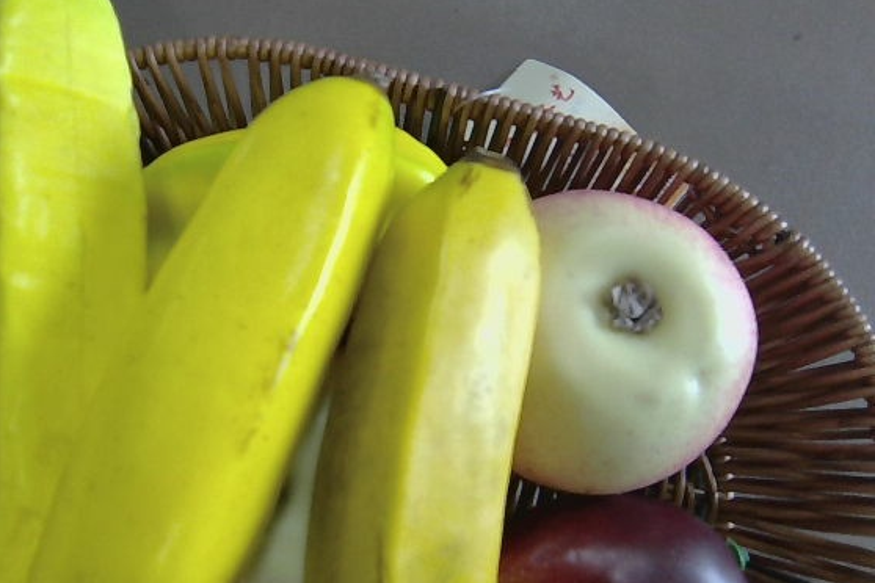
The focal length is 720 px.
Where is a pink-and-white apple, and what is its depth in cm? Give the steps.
Location: (646, 329)
Edge pixels: (629, 490), (650, 202)
Size in the image = √((650 − 629)² + (490 − 202)²) = 289 px
Real size ≈ 7.1 cm
Depth = focal length × real size ÷ size in the image = 720 × 7.1 ÷ 289 = 17.7 cm
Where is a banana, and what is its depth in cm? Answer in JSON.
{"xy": [430, 372], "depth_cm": 13.2}
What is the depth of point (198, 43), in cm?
21.8
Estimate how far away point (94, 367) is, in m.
0.158
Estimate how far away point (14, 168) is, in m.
0.159
